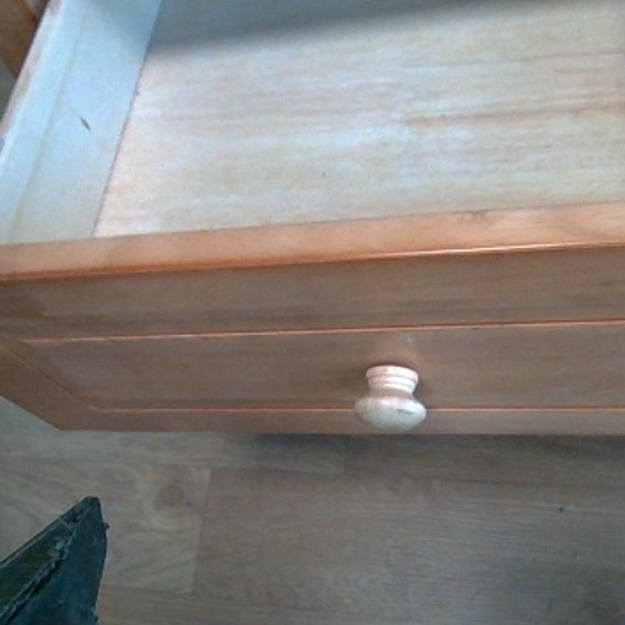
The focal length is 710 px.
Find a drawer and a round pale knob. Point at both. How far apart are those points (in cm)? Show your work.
Drawer: pixel (551, 170), depth ≈ 31.6 cm
Round pale knob: pixel (388, 409), depth ≈ 23.9 cm
Difference across the image ≈ 13.0 cm
Depth difference = 31.6 − 23.9 = 7.7 cm
Total distance = √(difference across the image² + depth difference²) = √(13.0² + 7.7²) = 15.1 cm
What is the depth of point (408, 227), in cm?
19.1
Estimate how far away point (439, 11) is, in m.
0.38
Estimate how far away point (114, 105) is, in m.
0.39
